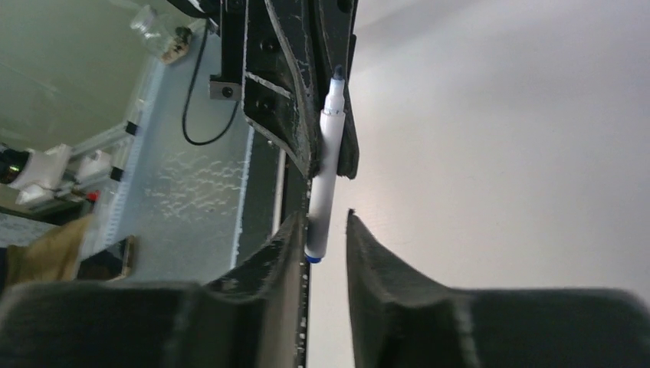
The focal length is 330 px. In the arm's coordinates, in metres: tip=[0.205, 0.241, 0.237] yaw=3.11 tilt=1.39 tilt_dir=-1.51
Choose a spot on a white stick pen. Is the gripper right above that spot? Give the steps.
White stick pen: pixel (333, 115)
Going straight down, the gripper lands at: (324, 221)
Offset right in the picture ~ 0.024 m
Offset up in the picture ~ 0.026 m
Picture right, in the arm's axes = (cos(yaw), sin(yaw)) = (cos(3.11), sin(3.11)) = (-1.000, 0.032)
Picture up, in the arm's axes = (-sin(yaw), cos(yaw)) = (-0.032, -1.000)
Move = offset right * picture right + offset up * picture up = 0.024 * (-1.000, 0.032) + 0.026 * (-0.032, -1.000) = (-0.025, -0.025) m
Target = tip + move = (0.205, 0.241) + (-0.025, -0.025) = (0.180, 0.216) m
Length of the move = sqrt((-0.025)**2 + (-0.025)**2) = 0.035 m
Lined up (within 0.02 m)? 0.035 >= 0.02, so no
